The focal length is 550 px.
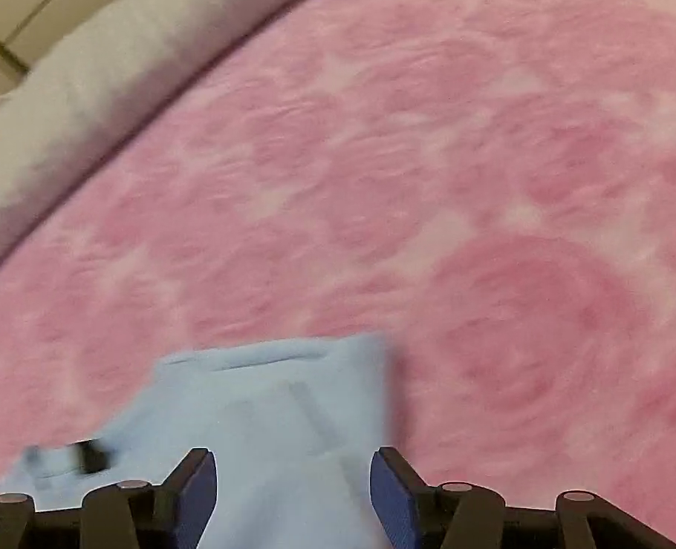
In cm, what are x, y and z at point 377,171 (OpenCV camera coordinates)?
(2.9, -7.4, 39.1)

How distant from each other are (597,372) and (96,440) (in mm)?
326

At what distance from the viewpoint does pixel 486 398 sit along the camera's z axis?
24.0cm

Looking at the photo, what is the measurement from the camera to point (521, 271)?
273 millimetres

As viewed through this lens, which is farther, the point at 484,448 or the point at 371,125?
the point at 371,125

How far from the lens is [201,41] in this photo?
688 mm

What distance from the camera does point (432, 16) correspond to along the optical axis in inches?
18.98

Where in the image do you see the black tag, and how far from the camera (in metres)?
(93, 457), 0.350 metres

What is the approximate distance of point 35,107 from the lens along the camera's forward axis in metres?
0.779

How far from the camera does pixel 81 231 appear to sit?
2.113 ft

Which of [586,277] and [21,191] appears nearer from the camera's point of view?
[586,277]

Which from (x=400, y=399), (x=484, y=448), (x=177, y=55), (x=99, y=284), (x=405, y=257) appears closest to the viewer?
(x=484, y=448)

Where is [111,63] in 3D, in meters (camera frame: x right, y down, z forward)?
(-0.313, -0.311, 0.707)

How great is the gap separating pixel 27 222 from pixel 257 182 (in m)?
0.500

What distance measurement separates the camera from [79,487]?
1.114ft

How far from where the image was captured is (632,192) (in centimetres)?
26.0

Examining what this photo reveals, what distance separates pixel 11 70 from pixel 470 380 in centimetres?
217.2

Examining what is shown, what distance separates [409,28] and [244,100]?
0.201 metres
